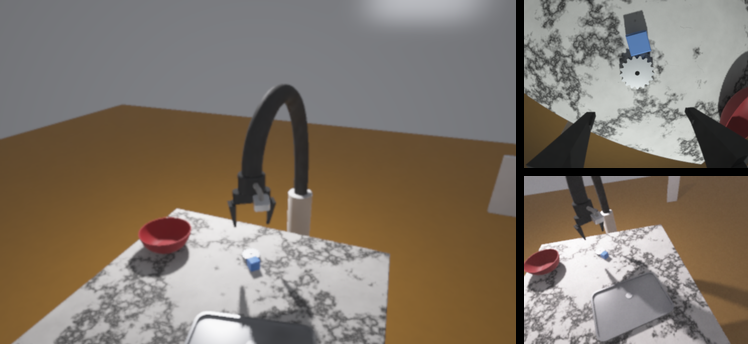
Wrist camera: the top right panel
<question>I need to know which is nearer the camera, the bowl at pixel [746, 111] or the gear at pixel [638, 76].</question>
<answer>the gear</answer>
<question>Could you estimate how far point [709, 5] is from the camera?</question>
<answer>It's about 17.2cm away.</answer>
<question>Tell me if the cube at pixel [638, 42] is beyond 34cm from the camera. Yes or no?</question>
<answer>No</answer>
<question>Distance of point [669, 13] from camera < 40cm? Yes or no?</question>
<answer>Yes</answer>
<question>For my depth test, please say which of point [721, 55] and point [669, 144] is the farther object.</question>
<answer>My answer is point [669, 144].</answer>
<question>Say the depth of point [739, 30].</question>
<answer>Looks like 19.2cm.</answer>
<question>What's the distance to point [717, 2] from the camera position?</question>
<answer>17.0cm.</answer>
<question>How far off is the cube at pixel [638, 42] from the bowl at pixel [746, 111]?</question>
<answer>Close to 32.5cm.</answer>
